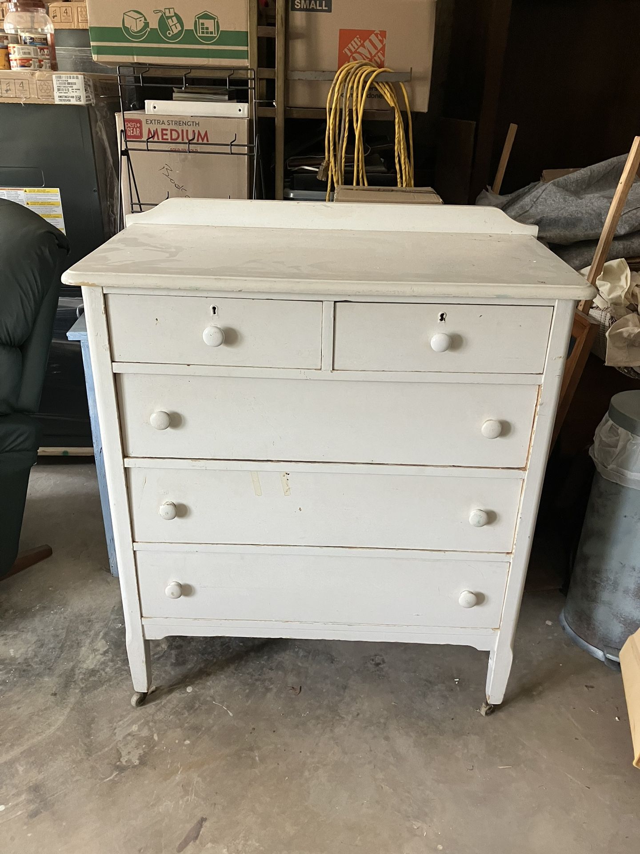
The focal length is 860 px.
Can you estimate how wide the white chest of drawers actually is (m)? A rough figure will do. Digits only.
0.9

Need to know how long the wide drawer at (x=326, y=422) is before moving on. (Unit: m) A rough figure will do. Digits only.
0.8

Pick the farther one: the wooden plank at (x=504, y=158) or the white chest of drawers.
wooden plank

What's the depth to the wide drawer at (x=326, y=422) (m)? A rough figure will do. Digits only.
1.7

